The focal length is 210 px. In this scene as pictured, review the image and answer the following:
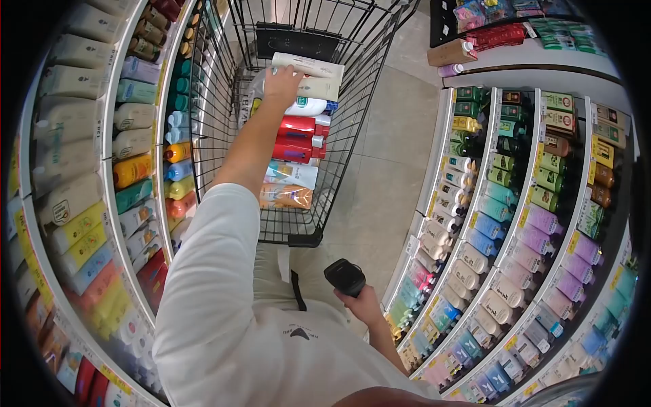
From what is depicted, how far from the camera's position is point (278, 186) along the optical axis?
0.635 metres

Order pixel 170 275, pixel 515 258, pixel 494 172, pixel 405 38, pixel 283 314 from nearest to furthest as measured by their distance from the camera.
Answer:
pixel 170 275 → pixel 283 314 → pixel 515 258 → pixel 494 172 → pixel 405 38

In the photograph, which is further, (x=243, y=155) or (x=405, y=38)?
(x=405, y=38)

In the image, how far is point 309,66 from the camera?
48.4cm

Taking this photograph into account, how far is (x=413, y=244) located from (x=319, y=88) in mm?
1218

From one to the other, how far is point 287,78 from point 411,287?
1498 mm

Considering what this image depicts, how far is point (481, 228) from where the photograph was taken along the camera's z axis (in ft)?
2.880

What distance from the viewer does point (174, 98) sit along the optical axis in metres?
0.609

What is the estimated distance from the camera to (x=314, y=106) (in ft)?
1.839

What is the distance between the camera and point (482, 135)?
94.1 cm

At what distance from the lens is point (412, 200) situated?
55.30 inches

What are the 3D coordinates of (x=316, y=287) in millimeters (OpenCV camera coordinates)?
(-33, 260, 661)

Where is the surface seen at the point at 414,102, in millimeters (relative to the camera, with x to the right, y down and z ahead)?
(567, -692, 1140)

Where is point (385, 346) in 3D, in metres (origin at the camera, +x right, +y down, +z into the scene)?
(0.137, 0.324, 0.398)

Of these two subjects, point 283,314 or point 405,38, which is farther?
point 405,38

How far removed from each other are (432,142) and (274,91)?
1216 millimetres

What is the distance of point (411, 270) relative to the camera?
140.1cm

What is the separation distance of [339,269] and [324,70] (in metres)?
0.538

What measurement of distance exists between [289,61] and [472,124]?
1.050m

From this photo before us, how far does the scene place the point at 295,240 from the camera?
539 millimetres

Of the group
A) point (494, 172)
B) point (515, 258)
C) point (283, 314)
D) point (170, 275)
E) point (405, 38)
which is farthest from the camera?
point (405, 38)

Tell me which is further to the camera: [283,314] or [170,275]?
[283,314]

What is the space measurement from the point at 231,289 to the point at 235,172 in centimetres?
15.5
